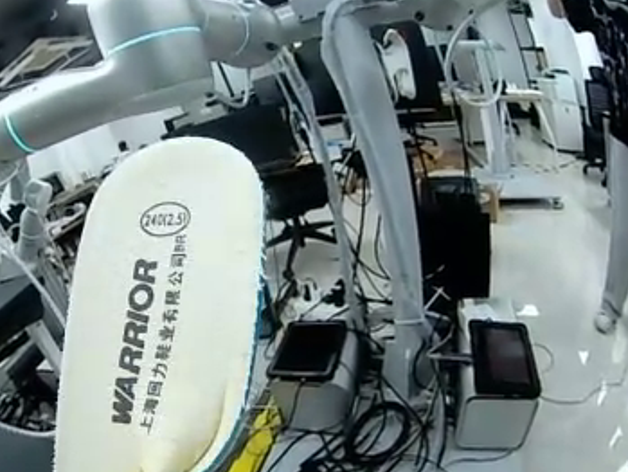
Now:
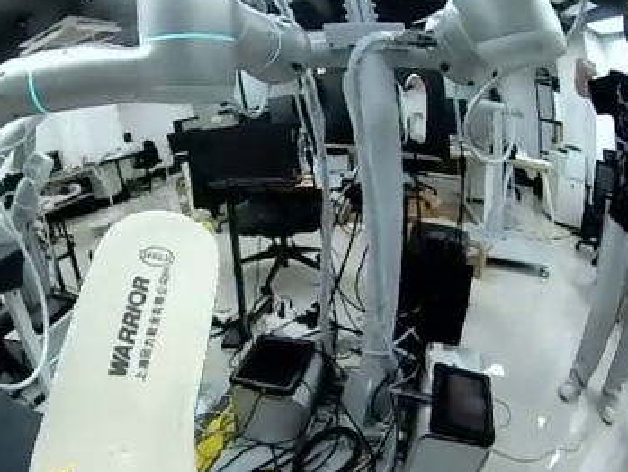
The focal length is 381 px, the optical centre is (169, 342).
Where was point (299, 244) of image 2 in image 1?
[312, 220]
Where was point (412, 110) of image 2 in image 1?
[396, 67]
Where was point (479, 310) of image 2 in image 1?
[502, 255]
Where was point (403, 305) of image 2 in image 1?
[427, 266]
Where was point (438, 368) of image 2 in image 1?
[473, 325]
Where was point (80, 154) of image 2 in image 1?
[78, 171]
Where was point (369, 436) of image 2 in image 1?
[416, 406]
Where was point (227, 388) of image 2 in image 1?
[266, 382]
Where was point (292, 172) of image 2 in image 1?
[290, 151]
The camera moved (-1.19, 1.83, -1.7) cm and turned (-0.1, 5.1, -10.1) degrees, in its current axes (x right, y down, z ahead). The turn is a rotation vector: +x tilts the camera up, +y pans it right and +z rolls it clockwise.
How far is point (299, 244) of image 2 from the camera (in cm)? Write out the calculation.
Same point in image 1: (312, 220)
Lens distortion: too large to triangulate
Estimated depth ≈ 242.8 cm
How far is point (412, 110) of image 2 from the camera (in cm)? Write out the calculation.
Same point in image 1: (396, 67)
Lens distortion: too large to triangulate
Estimated depth ≈ 60.2 cm
